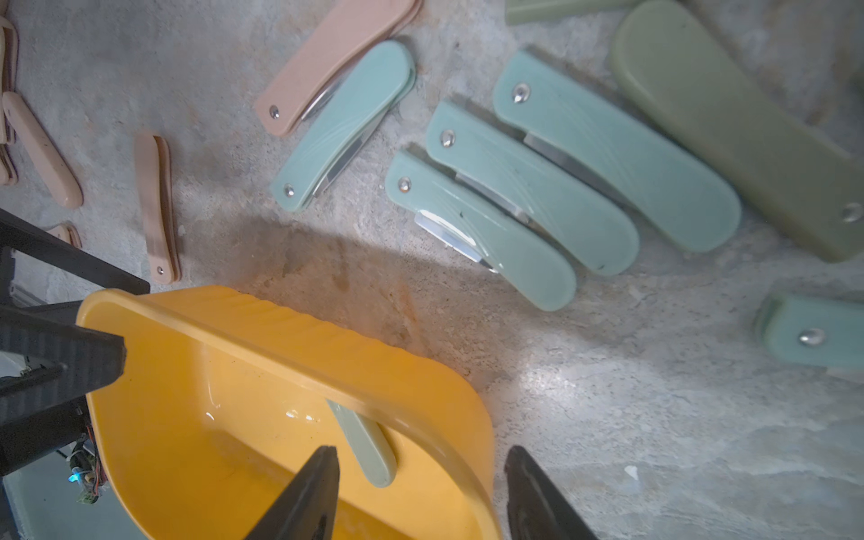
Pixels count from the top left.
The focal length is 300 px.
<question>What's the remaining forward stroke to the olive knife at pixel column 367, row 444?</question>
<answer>5.9 cm from the fingertips.</answer>
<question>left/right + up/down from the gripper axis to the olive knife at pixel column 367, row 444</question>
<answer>Shift 3.2 cm left and 7.2 cm down.</answer>
